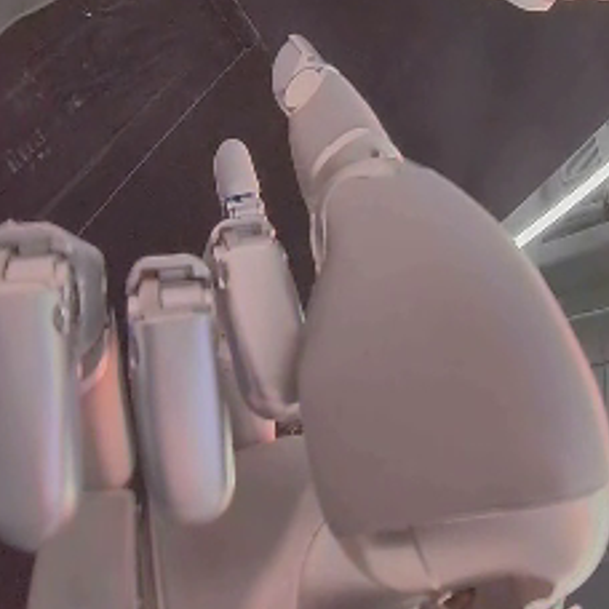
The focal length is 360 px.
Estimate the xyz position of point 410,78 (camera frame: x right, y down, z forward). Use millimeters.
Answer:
(333, -565, 1005)

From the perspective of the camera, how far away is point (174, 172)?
787mm

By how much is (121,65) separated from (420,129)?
91.9 cm

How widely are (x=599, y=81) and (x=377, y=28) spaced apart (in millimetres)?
872

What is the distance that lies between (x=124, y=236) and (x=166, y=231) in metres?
0.100

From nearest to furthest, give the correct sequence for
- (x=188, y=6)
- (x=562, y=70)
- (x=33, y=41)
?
(x=33, y=41)
(x=188, y=6)
(x=562, y=70)

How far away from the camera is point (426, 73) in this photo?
0.992 metres

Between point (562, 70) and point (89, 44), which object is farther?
point (562, 70)

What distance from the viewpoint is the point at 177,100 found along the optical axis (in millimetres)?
765

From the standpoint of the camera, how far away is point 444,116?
3.502 feet

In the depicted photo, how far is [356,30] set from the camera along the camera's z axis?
3.044 feet

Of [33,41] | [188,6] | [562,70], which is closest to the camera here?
[33,41]

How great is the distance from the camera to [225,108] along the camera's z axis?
0.836 metres

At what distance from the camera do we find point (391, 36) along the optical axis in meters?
0.930

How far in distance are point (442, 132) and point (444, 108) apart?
70 mm

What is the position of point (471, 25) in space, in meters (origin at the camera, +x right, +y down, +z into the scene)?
(0.515, -0.677, 0.886)

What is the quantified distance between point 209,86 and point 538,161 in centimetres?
116.9

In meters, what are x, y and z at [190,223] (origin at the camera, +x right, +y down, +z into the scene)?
(-0.271, -0.148, 0.825)

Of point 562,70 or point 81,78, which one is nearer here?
point 81,78

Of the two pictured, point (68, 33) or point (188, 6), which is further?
point (188, 6)

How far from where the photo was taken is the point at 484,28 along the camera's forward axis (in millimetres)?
884

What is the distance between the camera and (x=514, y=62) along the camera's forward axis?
3.075 ft

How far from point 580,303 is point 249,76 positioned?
2.861 m
